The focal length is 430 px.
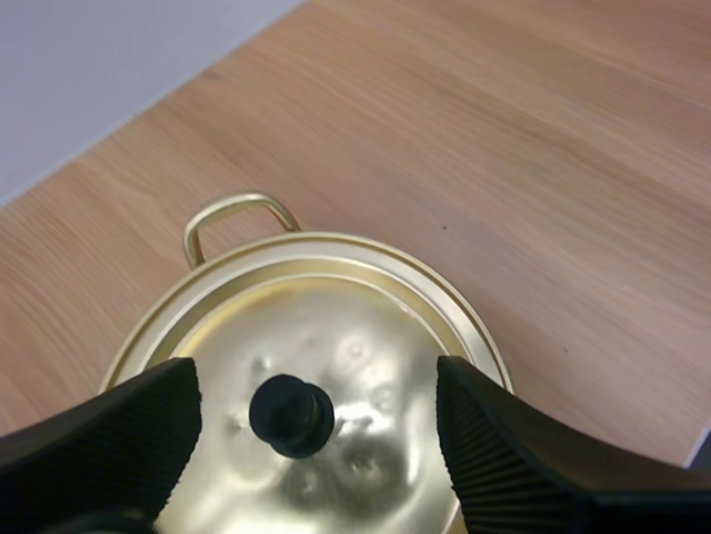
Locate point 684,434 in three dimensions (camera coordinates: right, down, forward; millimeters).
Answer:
(166, 87, 221)

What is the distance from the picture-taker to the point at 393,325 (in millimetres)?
191

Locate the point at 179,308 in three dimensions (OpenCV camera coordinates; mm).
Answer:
(-84, 19, 195)

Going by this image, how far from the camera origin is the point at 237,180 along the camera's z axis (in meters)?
0.325

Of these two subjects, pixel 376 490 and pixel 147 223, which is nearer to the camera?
pixel 376 490

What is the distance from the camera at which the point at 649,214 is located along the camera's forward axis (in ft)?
0.924

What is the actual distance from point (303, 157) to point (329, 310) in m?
0.171

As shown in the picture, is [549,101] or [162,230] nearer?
[162,230]

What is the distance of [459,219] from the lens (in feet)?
0.958

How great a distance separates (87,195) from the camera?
33.2cm

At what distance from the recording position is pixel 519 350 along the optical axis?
248mm

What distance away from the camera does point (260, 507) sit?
160 millimetres

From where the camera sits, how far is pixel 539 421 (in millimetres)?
78

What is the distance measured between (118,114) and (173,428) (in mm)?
342

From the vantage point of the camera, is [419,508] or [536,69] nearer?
[419,508]

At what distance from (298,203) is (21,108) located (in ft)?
0.686

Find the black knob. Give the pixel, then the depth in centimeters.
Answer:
[291,415], 14.4 centimeters

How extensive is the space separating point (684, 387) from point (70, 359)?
36.0 cm
